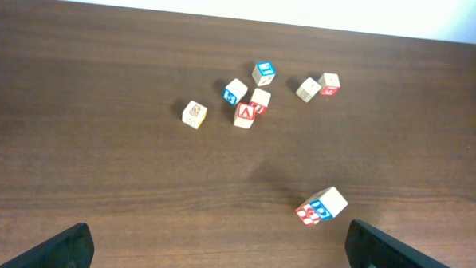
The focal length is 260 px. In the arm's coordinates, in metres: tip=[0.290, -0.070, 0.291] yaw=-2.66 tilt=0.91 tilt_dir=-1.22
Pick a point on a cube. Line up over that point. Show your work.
Cube: pixel (264, 72)
Where the gripper would land: (185, 257)
Gap right in the picture ~ 0.127 m
Gap up in the picture ~ 0.322 m
Picture right, in the arm's axes = (cos(yaw), sin(yaw)) = (cos(-2.66), sin(-2.66)) = (-0.886, -0.463)
Picture up, in the arm's axes = (-sin(yaw), cos(yaw)) = (0.463, -0.886)
Move = gap right * picture right + gap up * picture up = 0.127 * (-0.886, -0.463) + 0.322 * (0.463, -0.886) = (0.037, -0.344) m
Goal = tip + move = (0.290, -0.070) + (0.037, -0.344) = (0.327, -0.414) m
Distance to move = sqrt(0.037**2 + (-0.344)**2) = 0.346 m
Lined up before moving (within 0.02 m)? 0.346 >= 0.02, so no
